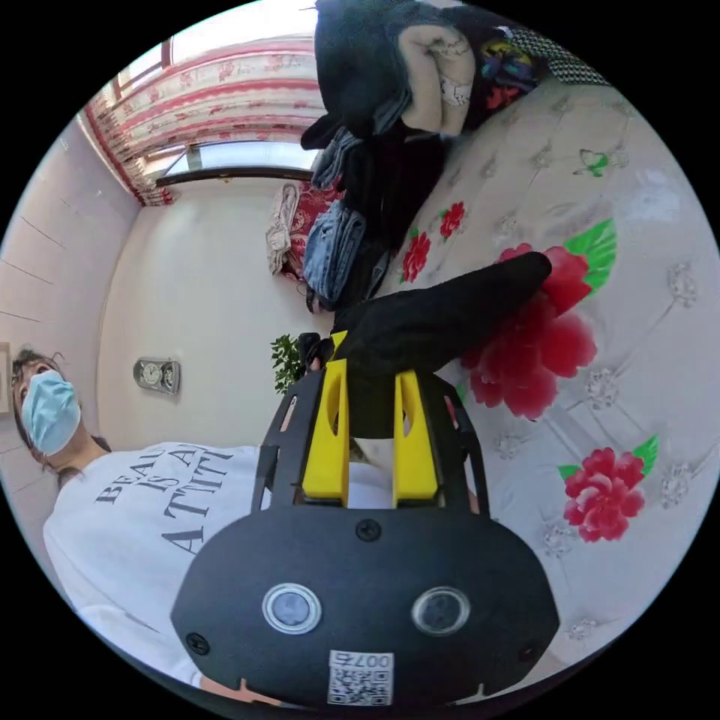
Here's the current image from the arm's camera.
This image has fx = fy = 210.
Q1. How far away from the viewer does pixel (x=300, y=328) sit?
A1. It's about 186.7cm away.

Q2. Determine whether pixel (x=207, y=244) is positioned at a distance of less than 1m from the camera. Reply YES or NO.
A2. NO

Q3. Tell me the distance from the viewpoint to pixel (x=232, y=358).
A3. Somewhere near 177.2cm.

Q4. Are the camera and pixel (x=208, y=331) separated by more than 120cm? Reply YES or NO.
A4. YES

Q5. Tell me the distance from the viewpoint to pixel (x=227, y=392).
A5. I'd say 178.5cm.

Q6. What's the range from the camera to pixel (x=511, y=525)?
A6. It's roughly 17.5cm from the lens.

